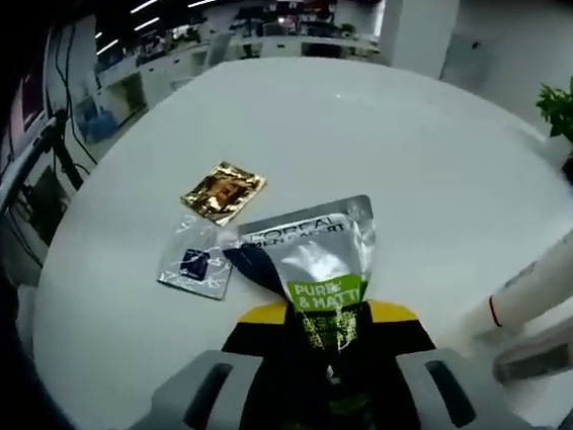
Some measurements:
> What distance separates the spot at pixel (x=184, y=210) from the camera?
187 mm
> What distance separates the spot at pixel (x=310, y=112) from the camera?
308 mm
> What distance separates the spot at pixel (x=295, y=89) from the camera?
392 mm
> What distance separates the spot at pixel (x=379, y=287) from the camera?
131 mm
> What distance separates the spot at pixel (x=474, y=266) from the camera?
128 mm
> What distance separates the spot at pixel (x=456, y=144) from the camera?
261 mm
